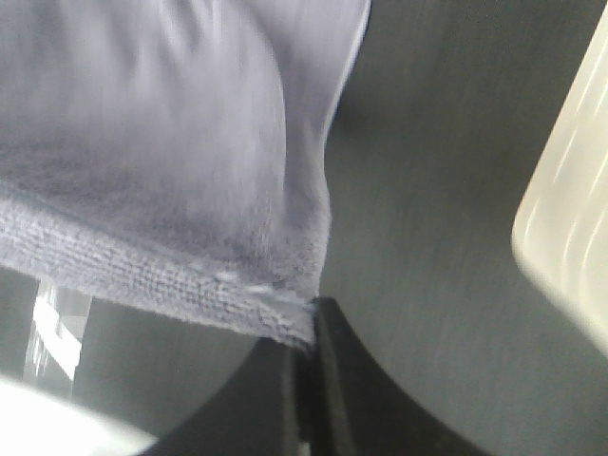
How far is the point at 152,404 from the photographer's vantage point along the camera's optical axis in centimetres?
37.4

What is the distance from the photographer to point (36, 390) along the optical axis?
1.265ft

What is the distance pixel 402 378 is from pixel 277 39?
26.5 centimetres

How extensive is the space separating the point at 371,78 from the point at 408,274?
14.3 centimetres

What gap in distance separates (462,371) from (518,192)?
13.5 cm

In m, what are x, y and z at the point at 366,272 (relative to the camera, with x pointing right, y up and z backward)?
(0.046, -0.045, -0.350)

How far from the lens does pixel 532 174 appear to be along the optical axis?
1.088 ft

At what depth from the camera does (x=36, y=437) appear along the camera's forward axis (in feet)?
1.27

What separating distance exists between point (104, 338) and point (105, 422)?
6.9cm

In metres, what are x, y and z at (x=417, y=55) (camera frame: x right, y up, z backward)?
(0.079, 0.109, -0.333)

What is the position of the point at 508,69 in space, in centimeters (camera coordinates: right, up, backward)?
(14.0, 9.7, -32.7)

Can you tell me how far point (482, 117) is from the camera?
33.2cm

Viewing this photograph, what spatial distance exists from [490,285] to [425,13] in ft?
0.64

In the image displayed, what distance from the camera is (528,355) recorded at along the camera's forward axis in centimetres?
34.1

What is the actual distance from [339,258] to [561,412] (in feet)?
0.63

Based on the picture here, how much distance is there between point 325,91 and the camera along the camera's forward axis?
343mm

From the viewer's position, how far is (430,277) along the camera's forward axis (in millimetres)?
345

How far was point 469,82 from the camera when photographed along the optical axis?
33.1 cm
